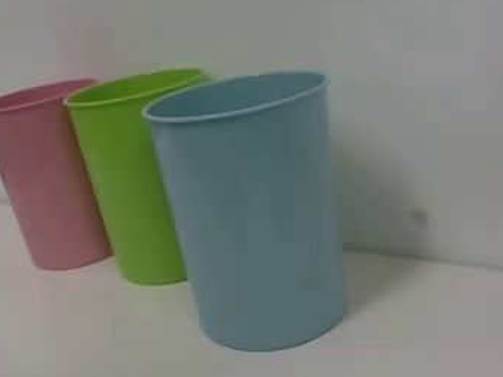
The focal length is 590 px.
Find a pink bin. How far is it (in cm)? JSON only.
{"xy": [36, 150], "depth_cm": 71.7}
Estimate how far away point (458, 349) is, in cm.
49.6
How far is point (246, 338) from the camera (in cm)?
54.4
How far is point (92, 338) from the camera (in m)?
0.619
